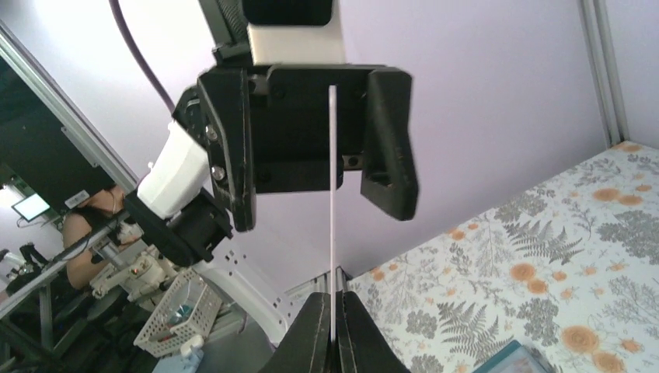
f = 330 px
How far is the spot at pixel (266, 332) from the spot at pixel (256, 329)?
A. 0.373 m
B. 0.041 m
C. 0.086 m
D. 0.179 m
A
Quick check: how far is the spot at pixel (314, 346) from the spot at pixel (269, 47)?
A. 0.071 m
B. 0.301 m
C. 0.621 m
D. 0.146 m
D
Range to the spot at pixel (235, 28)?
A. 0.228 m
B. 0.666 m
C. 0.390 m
A
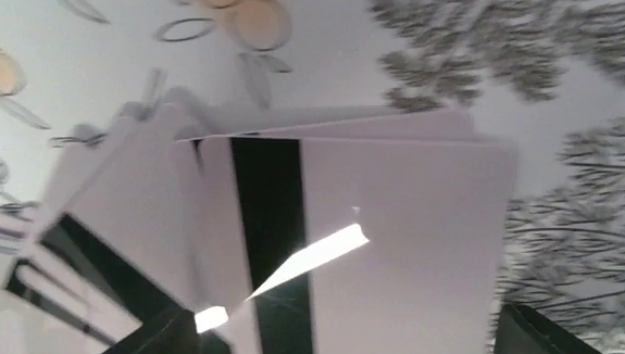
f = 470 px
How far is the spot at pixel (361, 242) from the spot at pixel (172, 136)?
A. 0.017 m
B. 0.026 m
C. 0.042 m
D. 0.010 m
C
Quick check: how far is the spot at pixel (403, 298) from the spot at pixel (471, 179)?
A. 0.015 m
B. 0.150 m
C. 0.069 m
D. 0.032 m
D
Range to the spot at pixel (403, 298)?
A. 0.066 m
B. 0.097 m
B
